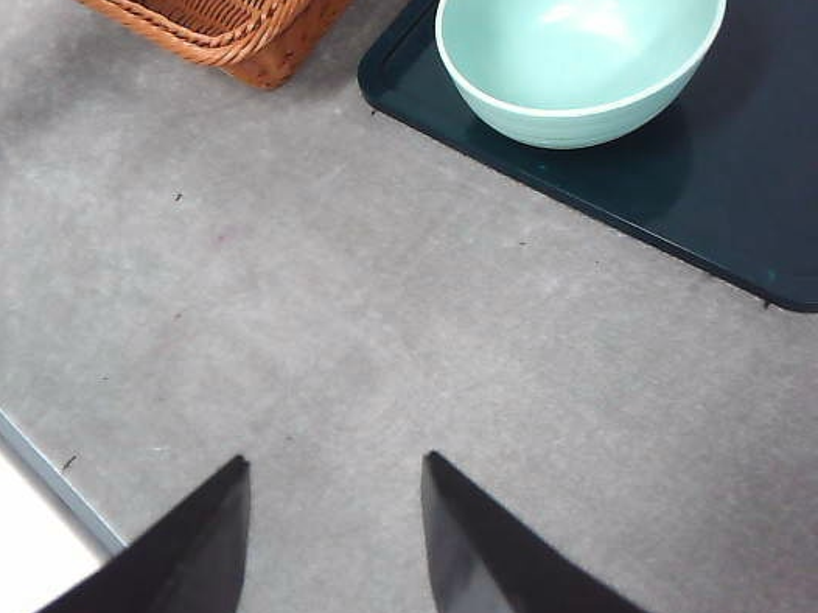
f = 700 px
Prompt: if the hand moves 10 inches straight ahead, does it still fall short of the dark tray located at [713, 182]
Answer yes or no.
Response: no

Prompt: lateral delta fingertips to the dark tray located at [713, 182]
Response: right by 6.7 inches

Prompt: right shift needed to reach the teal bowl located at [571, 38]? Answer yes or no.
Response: yes

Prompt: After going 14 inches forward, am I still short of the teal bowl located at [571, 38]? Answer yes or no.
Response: no

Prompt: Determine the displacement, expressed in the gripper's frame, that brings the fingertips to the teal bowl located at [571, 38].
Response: right by 4.8 inches, then up by 2.8 inches, then forward by 11.2 inches

